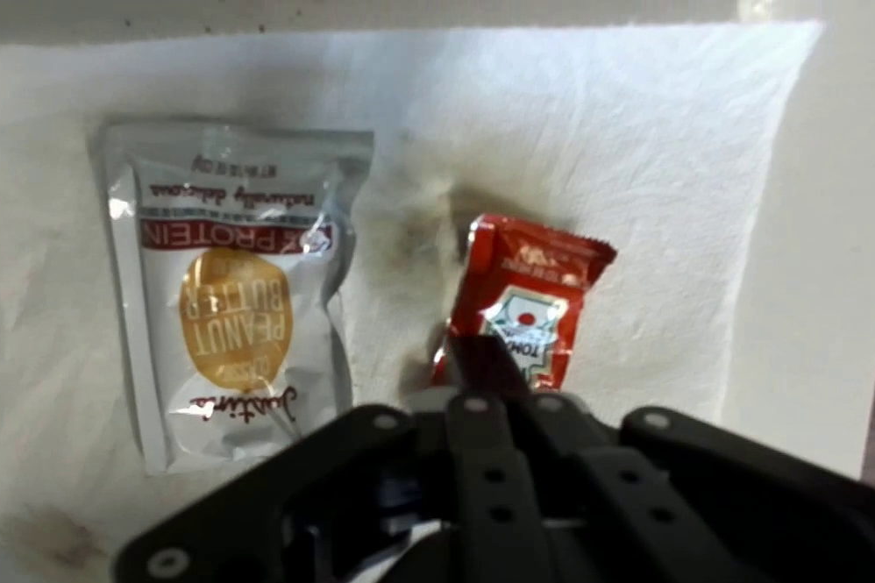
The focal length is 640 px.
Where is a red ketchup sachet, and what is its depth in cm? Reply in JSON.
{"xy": [544, 280], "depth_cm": 17.3}
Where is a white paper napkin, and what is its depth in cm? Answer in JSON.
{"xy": [666, 263], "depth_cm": 18.0}
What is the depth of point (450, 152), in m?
0.170
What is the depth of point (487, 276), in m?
0.174
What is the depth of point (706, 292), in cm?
18.3
